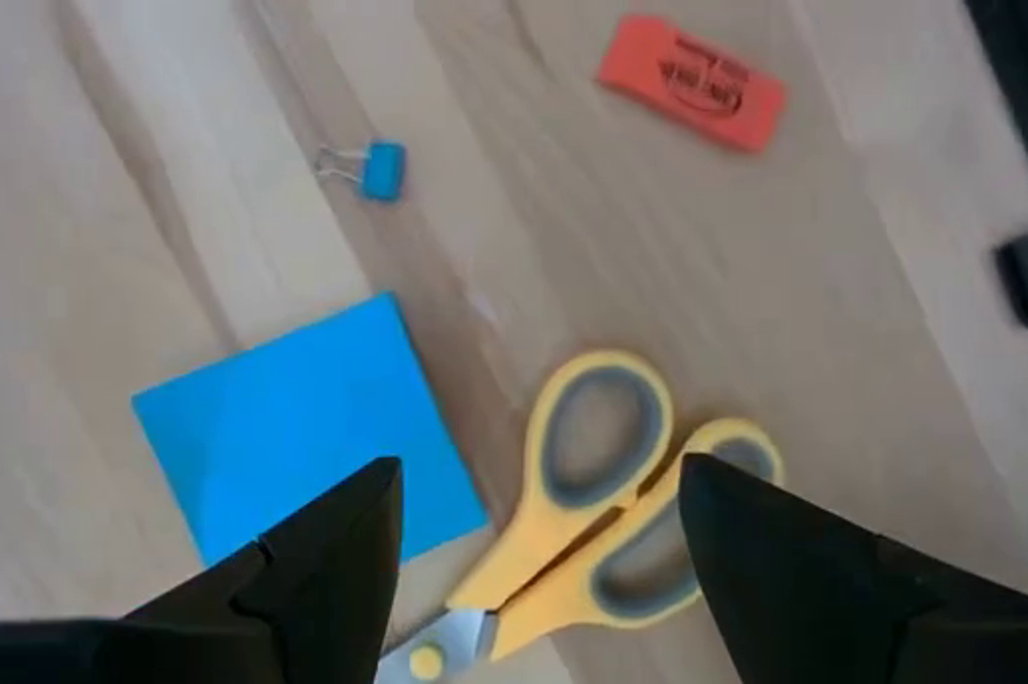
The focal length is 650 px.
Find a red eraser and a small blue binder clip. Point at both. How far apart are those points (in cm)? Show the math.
Red eraser: at (692, 82), depth ≈ 16.4 cm
Small blue binder clip: at (370, 168), depth ≈ 17.0 cm
Offset in the image plane ≈ 8.6 cm
Depth offset = 17.0 - 16.4 = 0.6 cm
Straight-line distance = √(offset in the image plane² + depth offset²) = √(8.6² + 0.6²) = 8.6 cm
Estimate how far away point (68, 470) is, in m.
0.18
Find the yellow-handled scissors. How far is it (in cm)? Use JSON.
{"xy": [617, 500], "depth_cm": 17.1}
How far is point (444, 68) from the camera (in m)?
0.17
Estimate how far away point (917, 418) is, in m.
0.17
